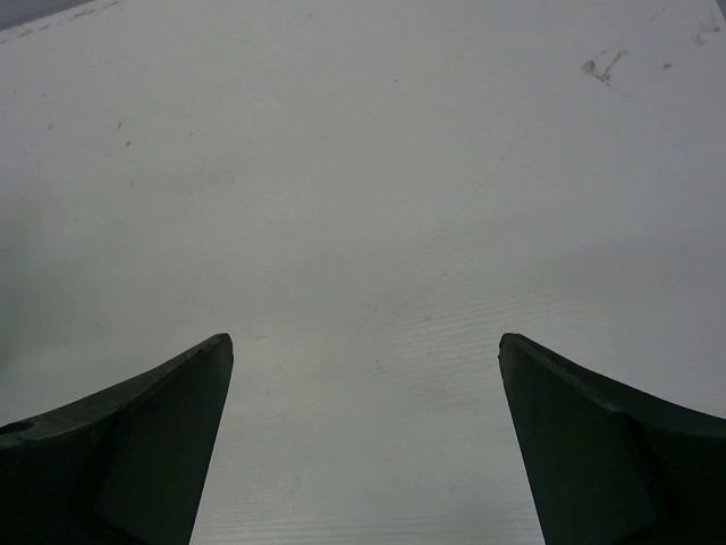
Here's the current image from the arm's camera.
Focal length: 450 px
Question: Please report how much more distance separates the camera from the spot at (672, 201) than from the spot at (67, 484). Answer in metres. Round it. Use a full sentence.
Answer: From the camera, the spot at (672, 201) is more distant than the spot at (67, 484) by 0.25 meters.

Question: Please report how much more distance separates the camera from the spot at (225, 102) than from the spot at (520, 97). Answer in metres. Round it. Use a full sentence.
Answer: From the camera, the spot at (225, 102) is more distant than the spot at (520, 97) by 0.06 meters.

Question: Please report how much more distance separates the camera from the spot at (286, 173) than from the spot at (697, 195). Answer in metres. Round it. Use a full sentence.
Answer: From the camera, the spot at (286, 173) is more distant than the spot at (697, 195) by 0.07 meters.

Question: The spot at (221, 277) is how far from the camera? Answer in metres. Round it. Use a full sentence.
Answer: The z-distance from the camera to the spot at (221, 277) is 0.37 meters.

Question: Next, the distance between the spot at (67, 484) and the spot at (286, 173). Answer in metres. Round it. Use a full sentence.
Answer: The 3D distance between the spot at (67, 484) and the spot at (286, 173) comes to 0.34 meters.

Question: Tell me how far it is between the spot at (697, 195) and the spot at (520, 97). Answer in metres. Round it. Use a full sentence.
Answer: Measured point to point, the spot at (697, 195) and the spot at (520, 97) are 0.15 meters apart.

